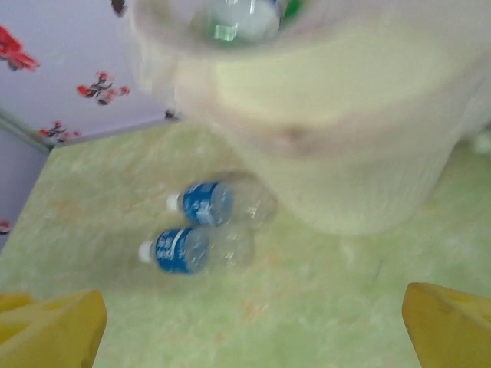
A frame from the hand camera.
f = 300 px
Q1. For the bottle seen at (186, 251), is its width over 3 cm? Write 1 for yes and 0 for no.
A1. 1

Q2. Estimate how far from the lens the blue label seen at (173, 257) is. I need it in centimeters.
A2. The camera is 38.7 cm from the blue label seen at (173, 257).

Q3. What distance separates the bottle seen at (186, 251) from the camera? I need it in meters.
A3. It's roughly 0.383 m from the lens.

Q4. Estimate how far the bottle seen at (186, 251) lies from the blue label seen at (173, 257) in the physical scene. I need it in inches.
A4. They're about 0.9 in apart.

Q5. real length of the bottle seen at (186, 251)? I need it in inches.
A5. It's about 6.5 in long.

